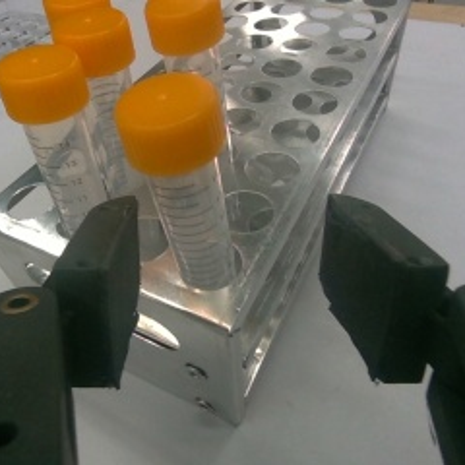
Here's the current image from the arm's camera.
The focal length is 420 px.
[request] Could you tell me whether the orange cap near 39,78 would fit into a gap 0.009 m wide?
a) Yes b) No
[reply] b) No
